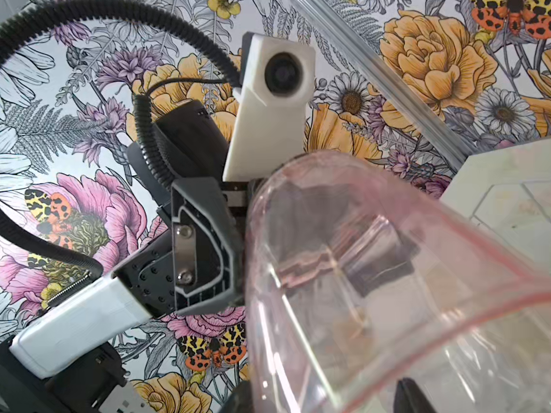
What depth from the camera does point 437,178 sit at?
804 millimetres

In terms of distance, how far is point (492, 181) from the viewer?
581mm

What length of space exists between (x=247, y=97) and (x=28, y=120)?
76.1cm

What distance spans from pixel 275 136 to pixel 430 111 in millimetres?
711

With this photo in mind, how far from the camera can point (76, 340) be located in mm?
348

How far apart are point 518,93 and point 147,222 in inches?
31.07

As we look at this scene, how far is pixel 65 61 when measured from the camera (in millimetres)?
763

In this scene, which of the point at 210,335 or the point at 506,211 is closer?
the point at 506,211

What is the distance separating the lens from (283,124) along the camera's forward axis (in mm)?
197

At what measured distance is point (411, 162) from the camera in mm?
800

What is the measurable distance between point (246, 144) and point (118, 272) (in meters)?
0.175

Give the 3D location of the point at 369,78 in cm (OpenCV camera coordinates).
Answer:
(23.7, -29.7, 78.8)

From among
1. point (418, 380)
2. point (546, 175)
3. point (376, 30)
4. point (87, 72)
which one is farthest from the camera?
point (87, 72)

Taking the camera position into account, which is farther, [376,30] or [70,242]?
[70,242]

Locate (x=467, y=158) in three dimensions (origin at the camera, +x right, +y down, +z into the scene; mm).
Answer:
(496, -115, 774)

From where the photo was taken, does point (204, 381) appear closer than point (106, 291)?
No

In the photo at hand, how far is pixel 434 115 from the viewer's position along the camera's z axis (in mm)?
767

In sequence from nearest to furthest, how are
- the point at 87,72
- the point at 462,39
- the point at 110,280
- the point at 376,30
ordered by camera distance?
1. the point at 110,280
2. the point at 462,39
3. the point at 376,30
4. the point at 87,72

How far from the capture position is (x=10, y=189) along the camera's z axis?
0.762 meters

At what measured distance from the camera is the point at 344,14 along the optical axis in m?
0.737

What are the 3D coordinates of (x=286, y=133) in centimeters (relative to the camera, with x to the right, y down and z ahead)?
(0.8, -4.1, 20.0)

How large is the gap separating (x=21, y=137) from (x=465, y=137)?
0.987 meters

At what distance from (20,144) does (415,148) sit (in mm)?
884
